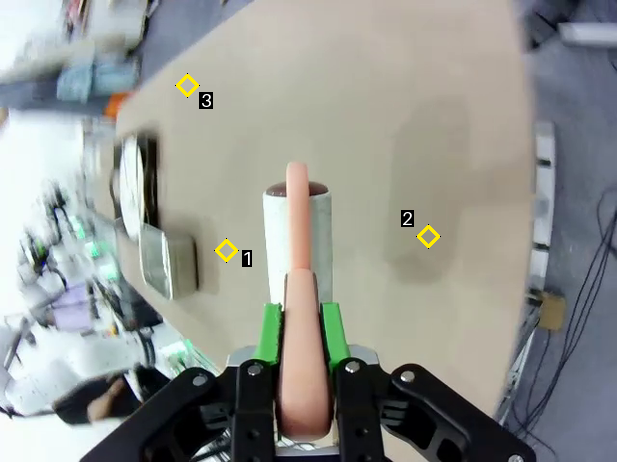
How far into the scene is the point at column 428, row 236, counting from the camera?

278 mm.

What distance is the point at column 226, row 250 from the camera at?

515 mm.

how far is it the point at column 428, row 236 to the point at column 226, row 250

327 mm.

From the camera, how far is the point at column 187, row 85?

572 mm.

